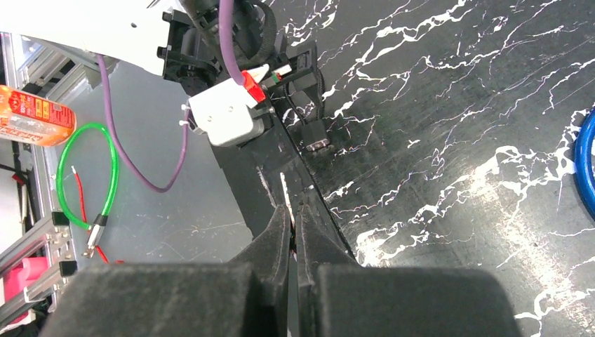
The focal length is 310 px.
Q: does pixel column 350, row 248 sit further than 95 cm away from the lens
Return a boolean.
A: false
